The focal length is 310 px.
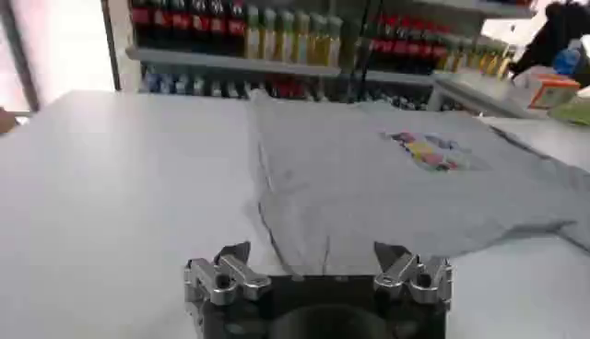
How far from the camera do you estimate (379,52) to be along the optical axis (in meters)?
1.424

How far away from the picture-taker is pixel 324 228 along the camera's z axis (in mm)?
319

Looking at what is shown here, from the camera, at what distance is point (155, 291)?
23.1 cm

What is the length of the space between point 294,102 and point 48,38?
1708 millimetres

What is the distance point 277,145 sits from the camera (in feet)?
1.558

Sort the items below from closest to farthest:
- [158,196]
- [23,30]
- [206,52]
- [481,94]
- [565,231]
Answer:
[158,196]
[565,231]
[481,94]
[206,52]
[23,30]

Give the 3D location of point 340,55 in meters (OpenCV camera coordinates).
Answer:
(0.204, -0.537, 1.387)

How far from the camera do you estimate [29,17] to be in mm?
1546

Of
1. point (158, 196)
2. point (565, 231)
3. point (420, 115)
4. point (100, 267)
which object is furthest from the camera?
point (420, 115)

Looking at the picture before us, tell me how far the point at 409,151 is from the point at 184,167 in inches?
14.40

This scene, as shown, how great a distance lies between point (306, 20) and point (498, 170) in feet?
3.450

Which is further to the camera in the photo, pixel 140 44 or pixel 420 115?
pixel 140 44

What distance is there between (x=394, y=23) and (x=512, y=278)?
54.29 inches

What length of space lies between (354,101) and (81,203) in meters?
1.245

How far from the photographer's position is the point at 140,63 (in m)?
1.446

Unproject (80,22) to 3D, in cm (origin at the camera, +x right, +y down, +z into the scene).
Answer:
(-113.7, -79.6, 159.2)

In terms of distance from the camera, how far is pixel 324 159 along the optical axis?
0.455 m

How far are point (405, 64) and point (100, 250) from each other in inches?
60.80

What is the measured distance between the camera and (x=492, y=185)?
0.457 m

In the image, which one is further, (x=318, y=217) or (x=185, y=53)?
(x=185, y=53)

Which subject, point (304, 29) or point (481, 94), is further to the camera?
point (304, 29)

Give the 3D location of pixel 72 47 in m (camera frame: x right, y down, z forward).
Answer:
(-1.220, -0.687, 1.645)

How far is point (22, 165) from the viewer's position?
13.50 inches
